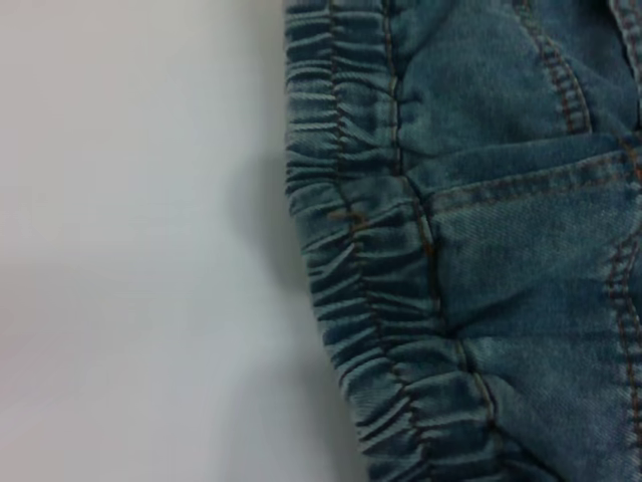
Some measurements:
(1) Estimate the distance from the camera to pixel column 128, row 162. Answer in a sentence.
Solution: Pixel column 128, row 162 sits about 242 millimetres away.
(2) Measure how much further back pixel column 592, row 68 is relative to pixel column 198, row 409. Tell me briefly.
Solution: by 40 millimetres
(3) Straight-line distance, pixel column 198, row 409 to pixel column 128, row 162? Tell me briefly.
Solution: approx 100 millimetres
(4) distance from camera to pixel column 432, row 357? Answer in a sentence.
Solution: The camera is 201 millimetres from pixel column 432, row 357.
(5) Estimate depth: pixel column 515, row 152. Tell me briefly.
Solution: Estimated at 214 millimetres.
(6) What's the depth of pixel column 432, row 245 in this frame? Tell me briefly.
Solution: Looks like 207 millimetres.
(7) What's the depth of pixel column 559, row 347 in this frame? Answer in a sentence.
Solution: Its depth is about 199 millimetres.
